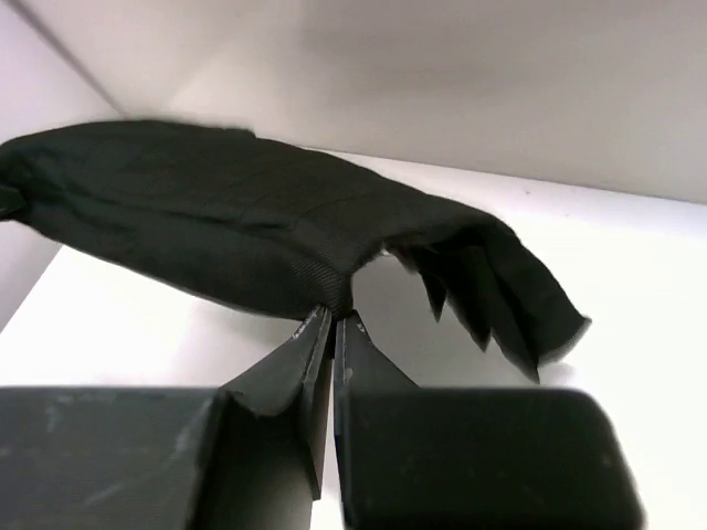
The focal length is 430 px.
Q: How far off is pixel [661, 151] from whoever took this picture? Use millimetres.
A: Approximately 429 millimetres.
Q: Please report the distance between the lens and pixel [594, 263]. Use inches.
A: Approximately 19.1 inches.
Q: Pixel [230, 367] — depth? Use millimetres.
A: Approximately 568 millimetres.
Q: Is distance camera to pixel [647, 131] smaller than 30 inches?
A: Yes.
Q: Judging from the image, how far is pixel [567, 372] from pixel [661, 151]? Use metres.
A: Approximately 0.243 metres.
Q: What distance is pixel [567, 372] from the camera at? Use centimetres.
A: Approximately 44.9 centimetres.
